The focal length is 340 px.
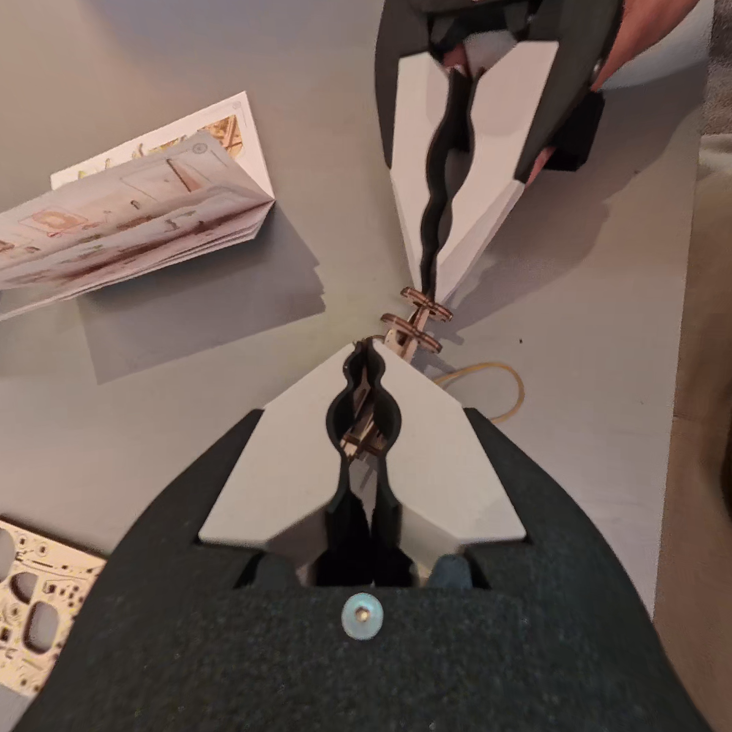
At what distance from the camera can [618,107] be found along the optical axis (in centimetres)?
20.8

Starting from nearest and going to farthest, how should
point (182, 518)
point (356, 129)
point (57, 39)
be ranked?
point (182, 518) → point (356, 129) → point (57, 39)

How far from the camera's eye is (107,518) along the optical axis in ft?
0.71

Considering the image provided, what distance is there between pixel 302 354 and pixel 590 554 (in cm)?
18.0

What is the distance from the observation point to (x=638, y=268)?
0.19 metres

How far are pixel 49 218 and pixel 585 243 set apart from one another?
285 millimetres

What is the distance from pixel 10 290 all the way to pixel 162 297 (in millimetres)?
130

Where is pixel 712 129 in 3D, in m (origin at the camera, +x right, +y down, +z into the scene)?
(0.821, -0.557, 0.828)

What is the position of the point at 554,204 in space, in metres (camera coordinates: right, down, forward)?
(0.111, -0.095, 0.205)

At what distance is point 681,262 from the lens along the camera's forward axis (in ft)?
0.62

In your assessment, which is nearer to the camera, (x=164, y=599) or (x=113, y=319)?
(x=164, y=599)

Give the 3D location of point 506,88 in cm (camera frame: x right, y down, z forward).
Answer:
(5.2, -10.2, 13.0)

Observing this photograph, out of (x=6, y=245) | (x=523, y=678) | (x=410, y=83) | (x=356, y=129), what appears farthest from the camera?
(x=356, y=129)

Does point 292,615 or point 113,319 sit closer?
point 292,615

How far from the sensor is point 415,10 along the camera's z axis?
0.468ft

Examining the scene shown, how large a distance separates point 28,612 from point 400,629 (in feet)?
0.98

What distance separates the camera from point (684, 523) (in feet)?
0.71

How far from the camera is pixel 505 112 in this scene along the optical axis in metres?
0.13

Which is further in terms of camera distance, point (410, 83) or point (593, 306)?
point (593, 306)

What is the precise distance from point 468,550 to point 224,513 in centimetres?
4.8

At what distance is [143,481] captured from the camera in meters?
0.22

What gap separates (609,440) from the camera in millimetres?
179

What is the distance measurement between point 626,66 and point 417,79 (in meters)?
0.16
